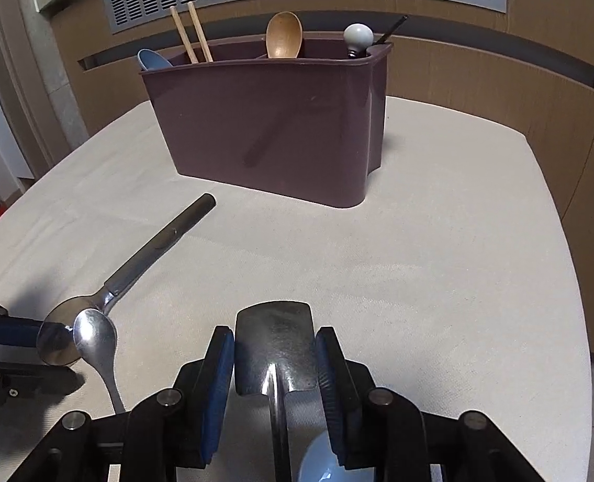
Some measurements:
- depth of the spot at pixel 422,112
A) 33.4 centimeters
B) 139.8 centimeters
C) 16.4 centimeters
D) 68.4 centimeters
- A) 33.4 centimeters
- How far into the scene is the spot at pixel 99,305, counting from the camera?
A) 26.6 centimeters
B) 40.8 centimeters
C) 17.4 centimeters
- C) 17.4 centimeters
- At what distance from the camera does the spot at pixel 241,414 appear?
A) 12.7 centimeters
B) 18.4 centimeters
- A) 12.7 centimeters
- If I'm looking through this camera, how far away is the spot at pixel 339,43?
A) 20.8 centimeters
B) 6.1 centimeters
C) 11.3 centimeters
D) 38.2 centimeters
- A) 20.8 centimeters
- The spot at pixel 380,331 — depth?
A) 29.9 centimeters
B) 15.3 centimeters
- B) 15.3 centimeters
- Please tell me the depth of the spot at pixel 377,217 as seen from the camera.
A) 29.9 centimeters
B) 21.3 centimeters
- B) 21.3 centimeters
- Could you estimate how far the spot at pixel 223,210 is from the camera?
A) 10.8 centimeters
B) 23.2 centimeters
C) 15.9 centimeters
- B) 23.2 centimeters
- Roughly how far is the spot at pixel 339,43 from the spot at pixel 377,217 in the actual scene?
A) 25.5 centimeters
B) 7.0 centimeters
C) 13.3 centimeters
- C) 13.3 centimeters
